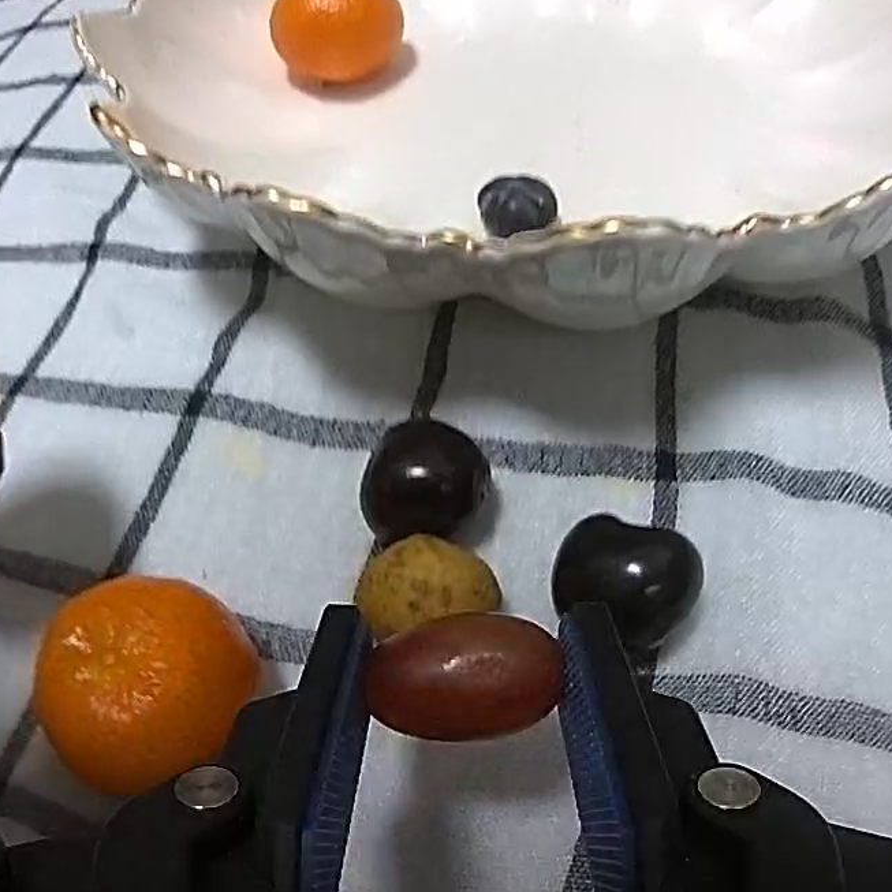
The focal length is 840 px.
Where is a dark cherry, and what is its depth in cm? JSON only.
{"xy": [644, 574], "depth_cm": 15.1}
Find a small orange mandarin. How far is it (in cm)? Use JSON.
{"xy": [144, 672], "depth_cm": 13.5}
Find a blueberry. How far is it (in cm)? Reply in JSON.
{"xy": [515, 204], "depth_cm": 21.6}
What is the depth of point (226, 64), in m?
0.266
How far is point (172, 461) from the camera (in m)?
0.201
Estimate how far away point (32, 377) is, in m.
0.223
